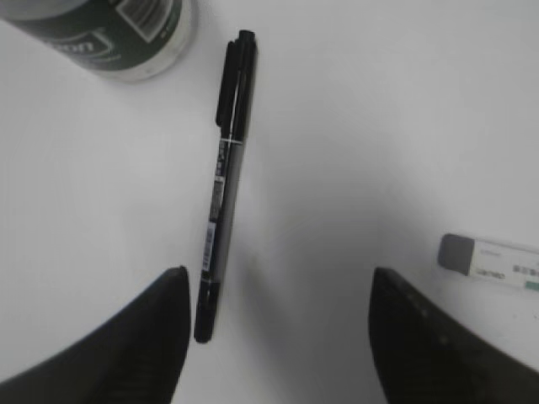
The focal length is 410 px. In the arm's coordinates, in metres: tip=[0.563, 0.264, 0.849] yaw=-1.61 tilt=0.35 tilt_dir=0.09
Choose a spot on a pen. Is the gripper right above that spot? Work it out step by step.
Pen: at (223, 181)
Spot straight below the gripper: (283, 261)
Offset right in the picture ~ -0.026 m
Offset up in the picture ~ 0.037 m
Picture right, in the arm's axes = (cos(yaw), sin(yaw)) = (cos(-1.61), sin(-1.61)) = (-0.039, -0.999)
Picture up, in the arm's axes = (-sin(yaw), cos(yaw)) = (0.999, -0.039)
Move = offset right * picture right + offset up * picture up = -0.026 * (-0.039, -0.999) + 0.037 * (0.999, -0.039) = (0.038, 0.025) m
Goal = tip + move = (0.563, 0.264) + (0.038, 0.025) = (0.601, 0.289) m
Length of the move = sqrt(0.038**2 + 0.025**2) = 0.045 m
Lined up (within 0.02 m)? 0.045 >= 0.02, so no
